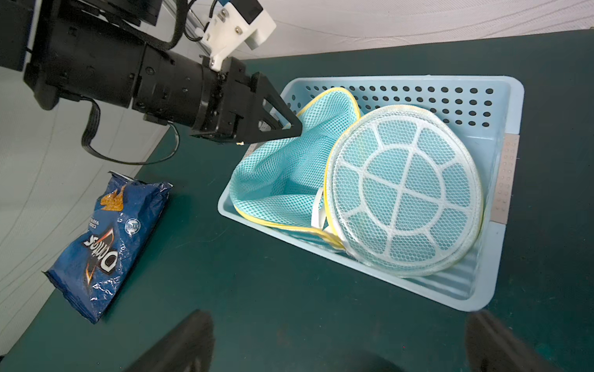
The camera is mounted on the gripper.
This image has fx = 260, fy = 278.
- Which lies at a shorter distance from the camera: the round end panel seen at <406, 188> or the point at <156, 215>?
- The round end panel seen at <406, 188>
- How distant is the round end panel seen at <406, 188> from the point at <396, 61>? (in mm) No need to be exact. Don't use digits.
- Two hundred seventy-four millimetres
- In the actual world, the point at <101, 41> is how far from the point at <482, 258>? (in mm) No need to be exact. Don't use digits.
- Three hundred twenty millimetres
